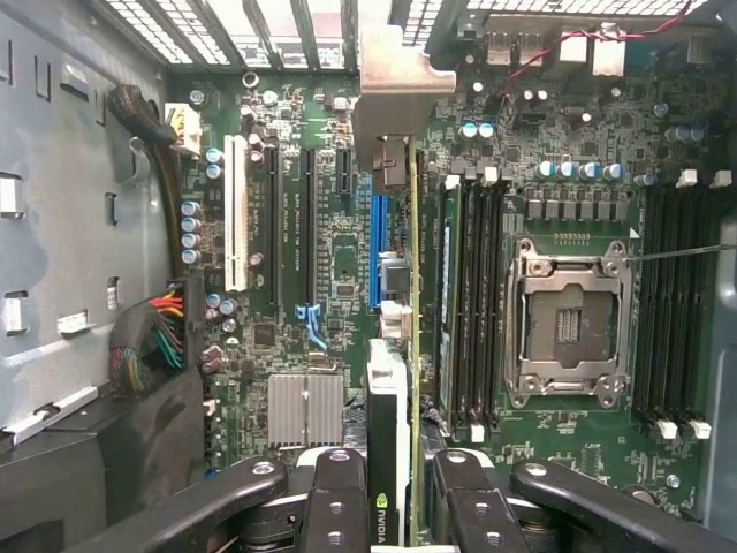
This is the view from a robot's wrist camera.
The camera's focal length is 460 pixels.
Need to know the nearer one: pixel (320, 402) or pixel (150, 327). pixel (150, 327)
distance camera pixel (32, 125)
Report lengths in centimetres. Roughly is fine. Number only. 15
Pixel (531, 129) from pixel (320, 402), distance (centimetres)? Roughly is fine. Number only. 20
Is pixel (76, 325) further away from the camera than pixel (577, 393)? Nope.
